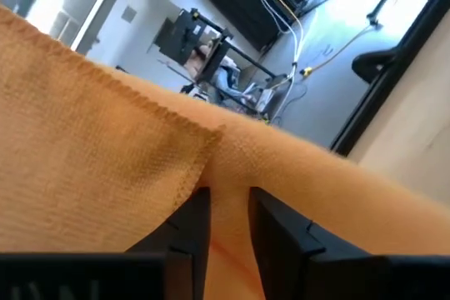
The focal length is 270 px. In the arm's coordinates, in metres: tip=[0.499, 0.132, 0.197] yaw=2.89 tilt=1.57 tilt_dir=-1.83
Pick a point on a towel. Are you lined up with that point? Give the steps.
Towel: at (80, 150)
Spot straight below the gripper: (232, 199)
Error right in the picture ≈ -0.018 m
Error up in the picture ≈ 0.002 m
Picture right, in the arm's axes = (cos(yaw), sin(yaw)) = (cos(2.89), sin(2.89)) = (-0.969, 0.249)
Picture up, in the arm's axes = (-sin(yaw), cos(yaw)) = (-0.249, -0.969)
Move = error right × picture right + error up × picture up = -0.018 × (-0.969, 0.249) + 0.002 × (-0.249, -0.969) = (0.017, -0.006) m
Target = tip + move = (0.499, 0.132) + (0.017, -0.006) = (0.516, 0.126) m
Distance to move = √(0.017² + (-0.006)²) = 0.018 m
Lined up (within 0.02 m)? 0.018 < 0.02, so yes
